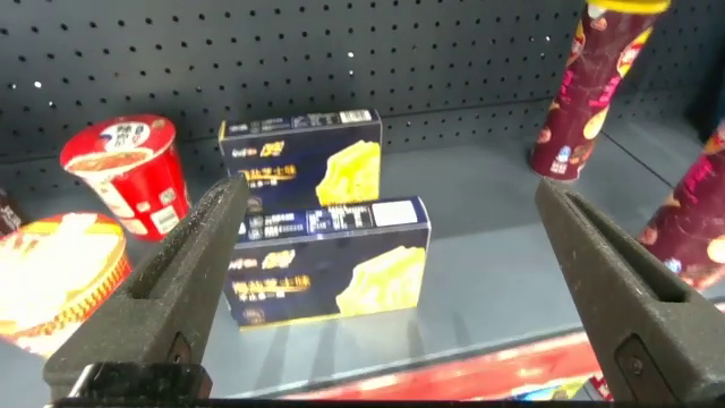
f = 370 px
> Tell me which of point column 346, row 379 and point column 181, row 332 is more distant from the lens.
point column 346, row 379
> Looking at this photo, what's the depth of point column 676, row 146? A rough figure will do.
around 54 centimeters
> Measure the straight-line distance from point column 346, row 379 to point column 322, row 286. A rough figure will do.
around 7 centimeters
> Between point column 65, row 99 and point column 676, row 146, what's the distance? A rough figure will do.
around 77 centimeters
> Is point column 276, row 312 more in the foreground than point column 662, row 329?
no
